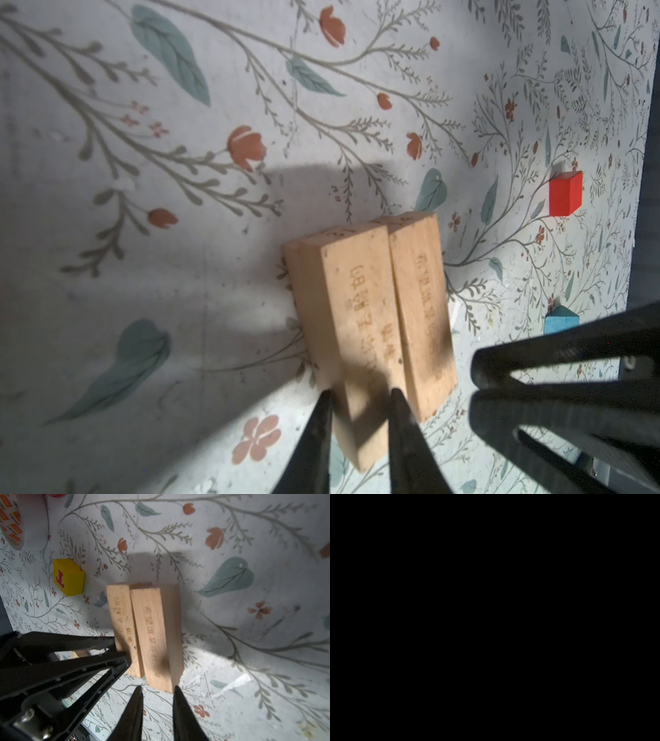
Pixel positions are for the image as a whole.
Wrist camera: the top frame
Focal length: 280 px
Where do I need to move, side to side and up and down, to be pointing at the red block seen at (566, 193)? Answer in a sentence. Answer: Move 172 millimeters right and 21 millimeters up to align with the red block seen at (566, 193).
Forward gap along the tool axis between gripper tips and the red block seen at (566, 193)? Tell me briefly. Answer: 160 millimeters along the approach axis.
